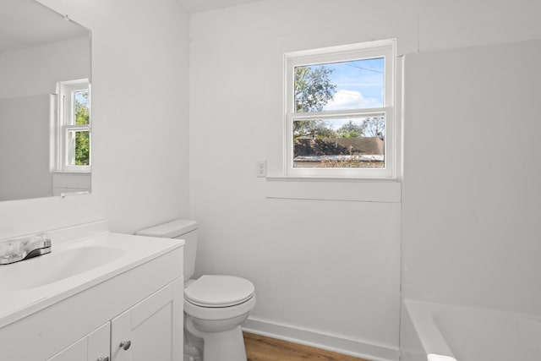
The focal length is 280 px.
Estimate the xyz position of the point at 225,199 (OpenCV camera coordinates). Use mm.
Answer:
(-338, 145, 2127)

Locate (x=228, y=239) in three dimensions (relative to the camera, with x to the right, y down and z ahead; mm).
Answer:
(-312, 442, 2121)

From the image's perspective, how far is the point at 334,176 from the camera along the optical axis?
1.97m

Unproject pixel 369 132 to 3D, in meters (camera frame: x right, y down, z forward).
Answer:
(0.67, -0.32, 1.92)

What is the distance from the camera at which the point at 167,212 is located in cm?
198

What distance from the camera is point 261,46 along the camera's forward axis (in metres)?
2.01

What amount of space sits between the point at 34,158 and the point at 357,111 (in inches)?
69.4

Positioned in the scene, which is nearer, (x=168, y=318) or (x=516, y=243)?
(x=168, y=318)

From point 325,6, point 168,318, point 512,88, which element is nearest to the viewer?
point 168,318

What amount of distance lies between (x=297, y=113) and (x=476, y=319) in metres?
1.59

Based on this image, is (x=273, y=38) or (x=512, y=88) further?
(x=273, y=38)

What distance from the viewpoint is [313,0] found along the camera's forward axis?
1896mm

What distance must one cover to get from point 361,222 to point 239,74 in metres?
1.34

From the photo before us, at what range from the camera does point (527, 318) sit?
145 cm

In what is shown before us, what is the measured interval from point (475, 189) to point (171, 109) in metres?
1.96

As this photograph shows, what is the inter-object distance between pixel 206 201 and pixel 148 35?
3.86 feet

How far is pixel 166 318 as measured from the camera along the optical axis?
1202mm

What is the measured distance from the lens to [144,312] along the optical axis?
107 cm

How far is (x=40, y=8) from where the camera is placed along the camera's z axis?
1199mm

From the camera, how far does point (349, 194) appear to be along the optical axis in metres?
1.83

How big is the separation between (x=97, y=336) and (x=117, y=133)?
3.48 feet

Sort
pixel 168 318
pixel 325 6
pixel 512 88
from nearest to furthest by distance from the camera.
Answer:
pixel 168 318, pixel 512 88, pixel 325 6
